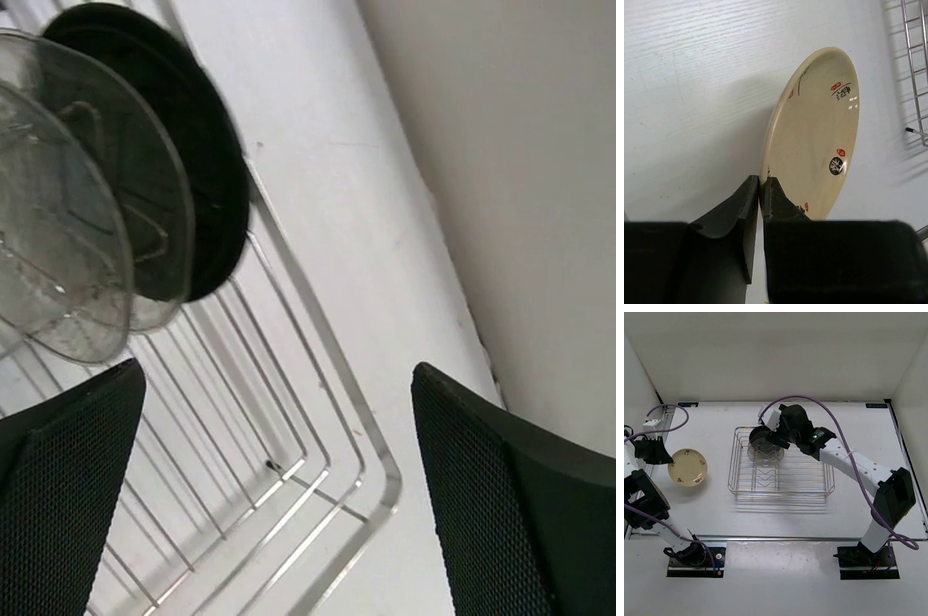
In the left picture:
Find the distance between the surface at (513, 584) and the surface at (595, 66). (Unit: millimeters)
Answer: Best guess: 409 mm.
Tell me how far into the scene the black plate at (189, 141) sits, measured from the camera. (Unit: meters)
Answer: I'd say 0.225 m.
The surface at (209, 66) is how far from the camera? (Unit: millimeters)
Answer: Maybe 372 mm.
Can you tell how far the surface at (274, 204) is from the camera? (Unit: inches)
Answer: I'd estimate 16.1 in.
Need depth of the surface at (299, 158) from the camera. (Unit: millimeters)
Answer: That's 425 mm.
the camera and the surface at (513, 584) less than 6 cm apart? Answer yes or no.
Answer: no
